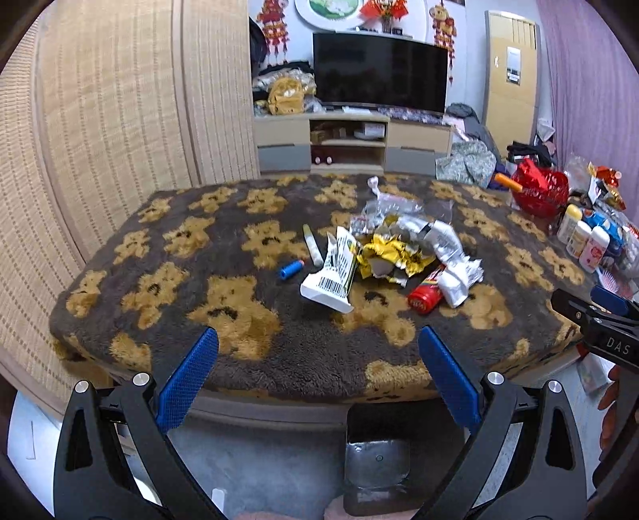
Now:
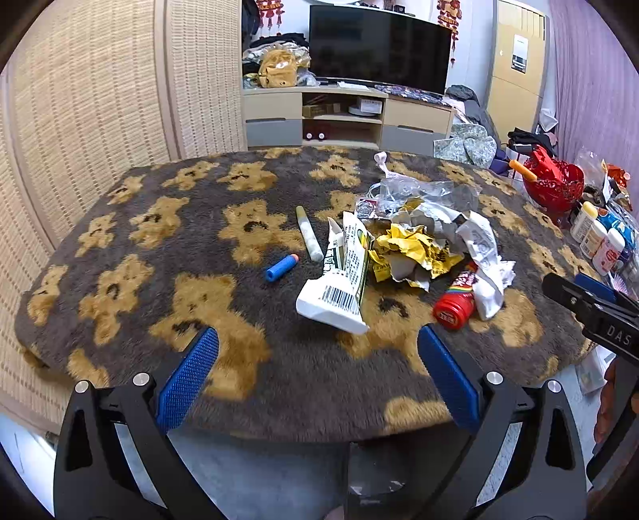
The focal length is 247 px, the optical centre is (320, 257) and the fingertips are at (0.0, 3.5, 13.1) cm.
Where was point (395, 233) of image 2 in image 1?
[376, 241]
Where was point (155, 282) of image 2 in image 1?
[191, 282]
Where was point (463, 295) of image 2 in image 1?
[430, 286]
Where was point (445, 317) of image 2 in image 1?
[416, 303]
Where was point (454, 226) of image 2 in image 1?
[424, 234]
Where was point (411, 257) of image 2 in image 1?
[386, 258]
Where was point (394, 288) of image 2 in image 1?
[377, 284]
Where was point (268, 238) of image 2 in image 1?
[281, 249]
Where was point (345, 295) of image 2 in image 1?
[335, 284]
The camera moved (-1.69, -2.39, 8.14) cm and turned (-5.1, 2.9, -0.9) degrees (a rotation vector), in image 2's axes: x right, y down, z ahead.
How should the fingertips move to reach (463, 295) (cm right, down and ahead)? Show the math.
Match in image 1: (430, 286)
Lens distortion: too large to triangulate
Depth ≈ 20.6 cm
Right of the camera ≈ 13.7 cm
Down from the camera ≈ 3.6 cm
From the fingertips = (right, down, depth) - fingertips = (13.7, 3.6, 20.6) - (0.0, 3.5, 13.1) = (13.7, 0.1, 7.5) cm
Would the fingertips close on that exact spot? no
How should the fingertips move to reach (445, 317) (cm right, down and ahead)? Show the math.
Match in image 1: (416, 303)
Lens distortion: too large to triangulate
Depth ≈ 20.6 cm
Right of the camera ≈ 11.8 cm
Down from the camera ≈ 5.6 cm
From the fingertips = (right, down, depth) - fingertips = (11.8, 5.6, 20.6) - (0.0, 3.5, 13.1) = (11.8, 2.1, 7.5) cm
Would the fingertips close on that exact spot? no
